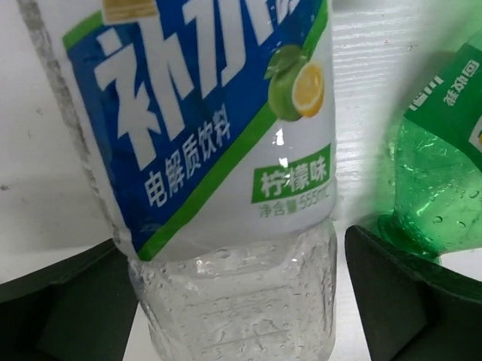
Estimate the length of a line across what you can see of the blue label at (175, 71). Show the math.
Physical size ≈ 2.8 cm
Edges: (117, 24), (245, 128)
Size in pixels = sqrt((245 - 117)^2 + (128 - 24)^2) = 165 px
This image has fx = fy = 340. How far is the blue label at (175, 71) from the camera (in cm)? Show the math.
Distance from the camera = focal length * physical size / size in pixels = 340 * 2.8 / 165 = 5.8 cm
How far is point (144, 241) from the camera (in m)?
0.077
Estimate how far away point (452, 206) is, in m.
0.118
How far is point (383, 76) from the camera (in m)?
0.127
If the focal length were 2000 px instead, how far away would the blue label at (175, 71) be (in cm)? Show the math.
Distance from the camera = focal length * physical size / size in pixels = 2000 * 2.8 / 165 = 33.9 cm
